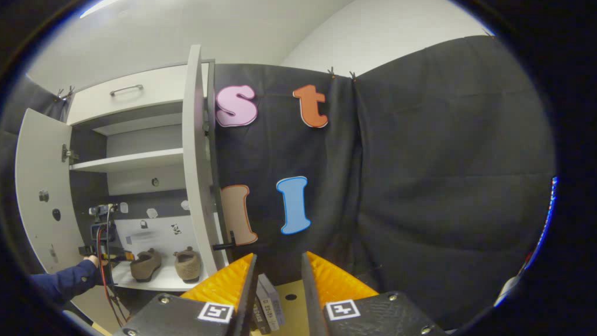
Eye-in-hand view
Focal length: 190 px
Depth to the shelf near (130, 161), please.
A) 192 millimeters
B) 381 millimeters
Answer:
B
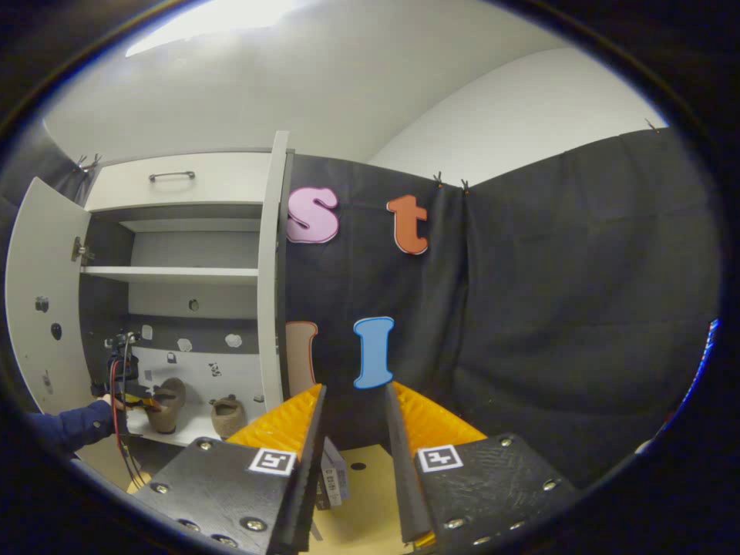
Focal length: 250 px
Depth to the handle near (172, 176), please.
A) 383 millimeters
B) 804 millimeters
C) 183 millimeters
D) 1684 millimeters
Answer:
A
